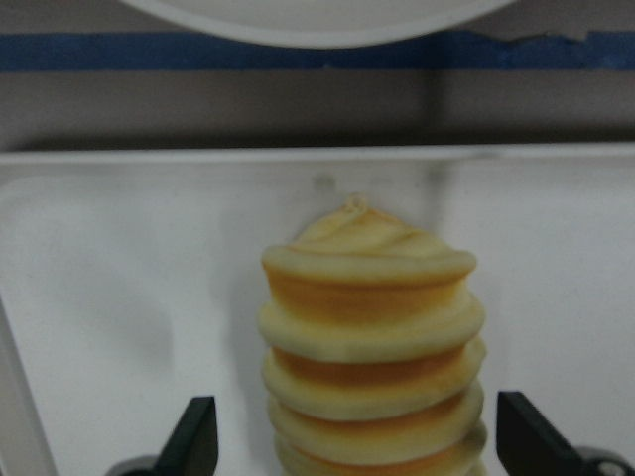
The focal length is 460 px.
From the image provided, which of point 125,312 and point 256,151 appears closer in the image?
point 256,151

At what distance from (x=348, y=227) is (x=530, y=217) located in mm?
61

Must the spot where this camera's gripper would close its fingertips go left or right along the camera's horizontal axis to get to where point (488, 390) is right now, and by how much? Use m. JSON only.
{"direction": "right", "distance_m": 0.050}

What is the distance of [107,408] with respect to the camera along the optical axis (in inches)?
6.86

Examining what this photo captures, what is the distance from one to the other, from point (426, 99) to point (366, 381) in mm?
80

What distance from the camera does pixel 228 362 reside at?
0.166 m

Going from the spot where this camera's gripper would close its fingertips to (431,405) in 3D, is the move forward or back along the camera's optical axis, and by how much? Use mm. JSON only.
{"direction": "back", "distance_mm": 38}

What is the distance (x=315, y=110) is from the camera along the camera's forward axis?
134 mm

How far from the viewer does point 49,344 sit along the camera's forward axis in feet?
0.538

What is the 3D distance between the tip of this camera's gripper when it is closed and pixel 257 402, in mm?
37

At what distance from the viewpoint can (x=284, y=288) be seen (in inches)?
4.73

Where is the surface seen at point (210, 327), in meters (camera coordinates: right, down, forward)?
(-0.038, 0.031, 0.161)

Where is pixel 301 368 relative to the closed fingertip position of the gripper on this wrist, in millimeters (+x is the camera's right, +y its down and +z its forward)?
(-17, -23, -38)

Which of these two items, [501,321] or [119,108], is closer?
[119,108]

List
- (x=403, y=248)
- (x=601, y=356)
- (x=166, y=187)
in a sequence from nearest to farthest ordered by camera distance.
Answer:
(x=403, y=248), (x=166, y=187), (x=601, y=356)

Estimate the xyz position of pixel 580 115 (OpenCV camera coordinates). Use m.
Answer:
(0.076, -0.036, 0.133)

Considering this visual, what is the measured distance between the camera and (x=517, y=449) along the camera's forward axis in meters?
0.129

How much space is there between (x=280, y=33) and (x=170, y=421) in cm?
14.6

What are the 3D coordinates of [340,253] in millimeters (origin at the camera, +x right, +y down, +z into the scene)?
(5, 4, 117)

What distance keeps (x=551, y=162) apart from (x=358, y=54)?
0.065m

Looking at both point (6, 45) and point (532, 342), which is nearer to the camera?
point (6, 45)

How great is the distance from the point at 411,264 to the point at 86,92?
0.340 ft

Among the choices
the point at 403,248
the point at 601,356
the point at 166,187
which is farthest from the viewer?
the point at 601,356

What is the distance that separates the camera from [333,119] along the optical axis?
135mm

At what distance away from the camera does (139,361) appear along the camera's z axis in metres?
0.166

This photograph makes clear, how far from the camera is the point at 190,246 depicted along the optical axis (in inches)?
5.87
